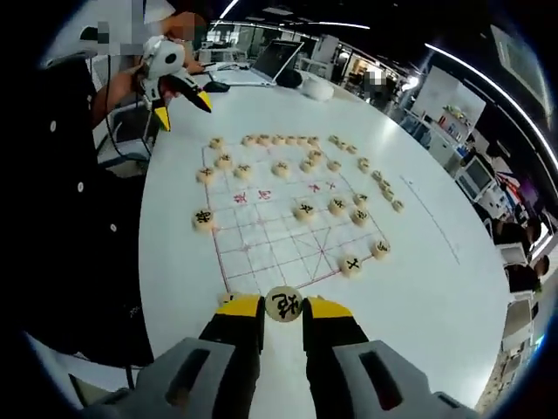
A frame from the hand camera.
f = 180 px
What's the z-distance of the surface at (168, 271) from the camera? 16.5 cm
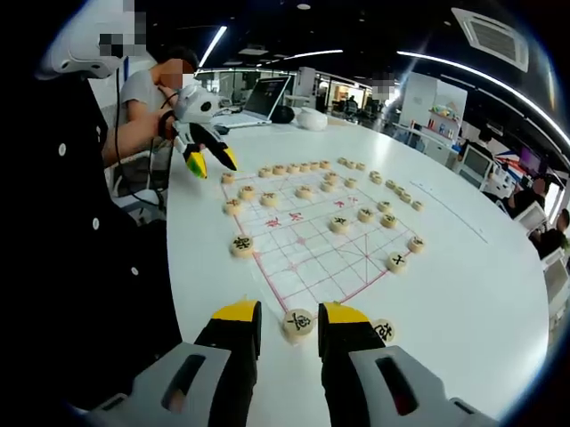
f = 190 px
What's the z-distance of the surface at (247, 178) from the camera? 35.4 cm
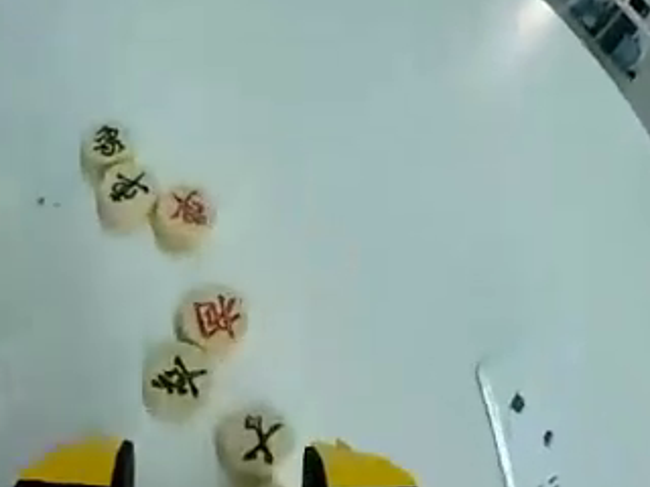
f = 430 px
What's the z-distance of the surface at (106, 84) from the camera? 20.0 cm
